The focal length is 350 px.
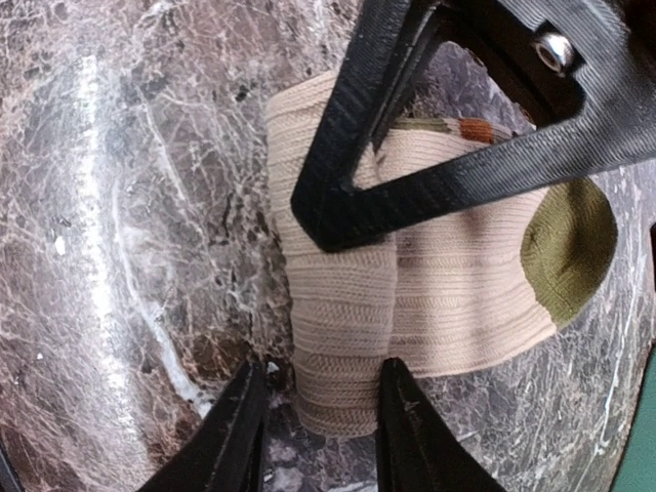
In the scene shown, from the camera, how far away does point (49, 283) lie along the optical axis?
0.078 metres

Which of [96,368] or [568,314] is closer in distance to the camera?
[96,368]

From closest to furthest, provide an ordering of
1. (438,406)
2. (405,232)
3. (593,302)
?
(405,232), (438,406), (593,302)

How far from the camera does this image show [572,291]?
0.109 meters

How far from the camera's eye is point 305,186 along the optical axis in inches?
3.06

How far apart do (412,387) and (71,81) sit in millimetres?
118

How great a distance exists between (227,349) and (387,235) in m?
0.055

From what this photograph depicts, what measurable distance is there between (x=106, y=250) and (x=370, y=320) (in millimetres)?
72

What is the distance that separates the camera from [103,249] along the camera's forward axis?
8.4 cm

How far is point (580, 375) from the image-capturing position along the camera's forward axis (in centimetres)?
15.8

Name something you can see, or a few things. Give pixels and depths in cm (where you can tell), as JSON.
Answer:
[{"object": "tan sock", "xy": [461, 277], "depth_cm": 9.9}, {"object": "thick band", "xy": [343, 338]}]

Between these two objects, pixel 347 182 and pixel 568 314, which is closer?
pixel 347 182

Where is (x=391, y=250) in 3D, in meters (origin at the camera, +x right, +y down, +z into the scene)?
(0.017, 0.001, 0.081)

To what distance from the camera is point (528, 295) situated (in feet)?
0.361

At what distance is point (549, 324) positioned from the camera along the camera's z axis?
0.361 feet

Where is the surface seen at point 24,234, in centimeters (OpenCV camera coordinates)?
(-8.3, -0.4, 7.5)

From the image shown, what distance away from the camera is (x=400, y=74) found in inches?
2.66

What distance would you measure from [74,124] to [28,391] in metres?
0.081
